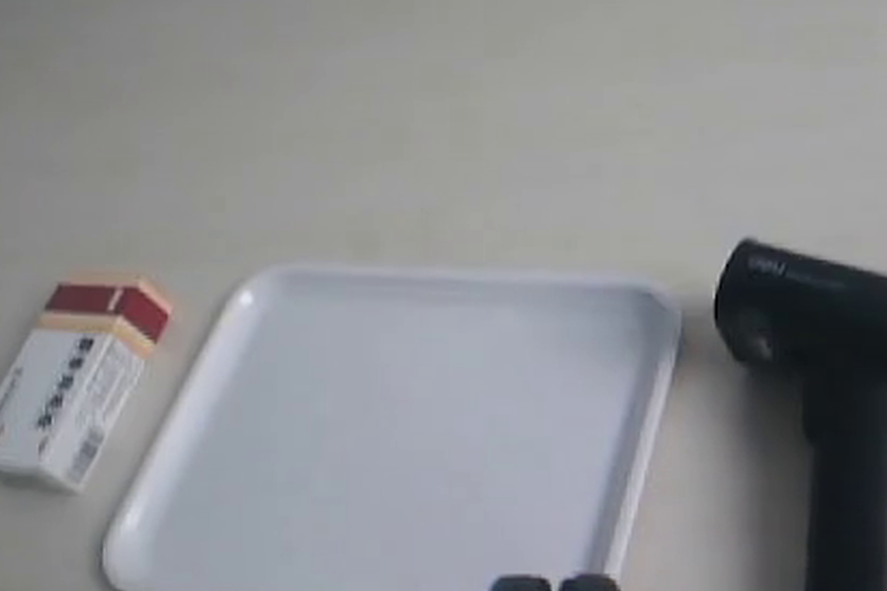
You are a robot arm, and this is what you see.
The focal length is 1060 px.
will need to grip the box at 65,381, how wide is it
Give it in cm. about 6.3 centimetres
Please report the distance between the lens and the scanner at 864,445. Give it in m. about 0.382 metres
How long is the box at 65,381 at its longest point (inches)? about 4.5 inches
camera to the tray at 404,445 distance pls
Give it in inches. about 19.7 inches
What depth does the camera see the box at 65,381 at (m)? about 0.551 metres
